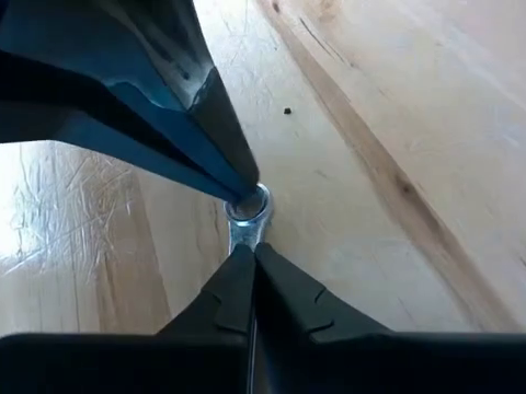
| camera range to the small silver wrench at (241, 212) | 4.2 inches |
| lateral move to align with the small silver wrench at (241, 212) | 0.2 inches to the left |
